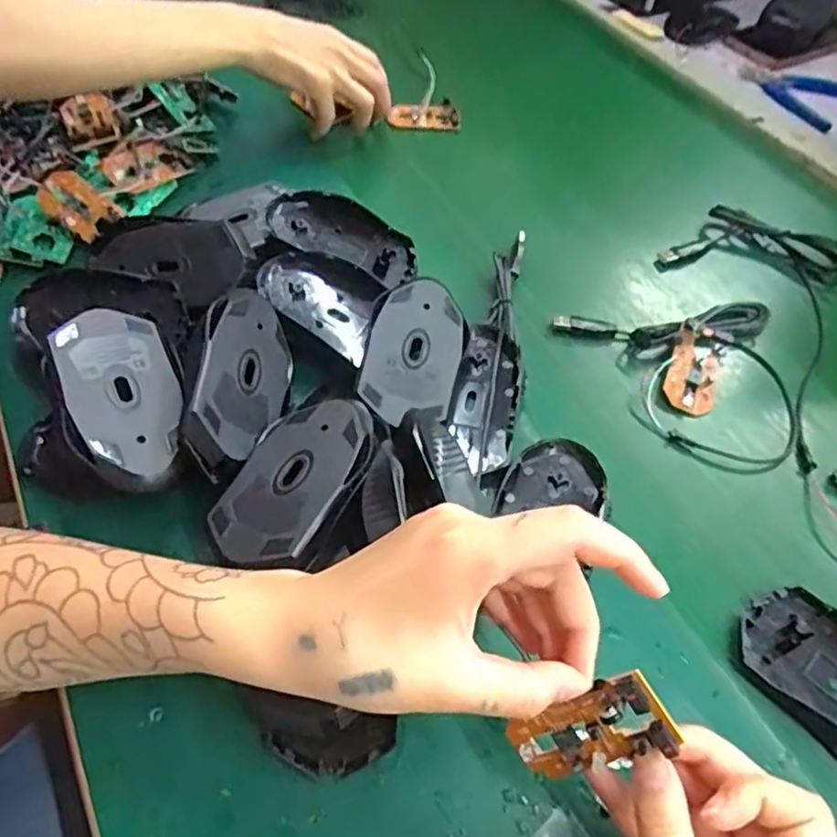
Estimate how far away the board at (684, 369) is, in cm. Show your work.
Edge pixels: (696, 331), (670, 407)
Physical size ≈ 5.5 cm
Size in the image = √((696 - 670)² + (407 - 331)²) = 80 px
Focal length ≈ 650 px
Depth = focal length · physical size / size in the image = 650 · 5.5 / 80 = 44.7 cm
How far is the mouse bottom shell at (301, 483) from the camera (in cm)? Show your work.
Edge pixels: (339, 399), (245, 568)
Physical size ≈ 10.4 cm
Size in the image = √((339 - 245)² + (568 - 399)²) = 193 px
Depth = focal length · physical size / size in the image = 650 · 10.4 / 193 = 35.0 cm
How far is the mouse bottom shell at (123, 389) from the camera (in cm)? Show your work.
Edge pixels: (87, 310), (160, 489)
Physical size ≈ 10.6 cm
Size in the image = √((160 - 87)² + (489 - 310)²) = 193 px
Depth = focal length · physical size / size in the image = 650 · 10.6 / 193 = 35.7 cm
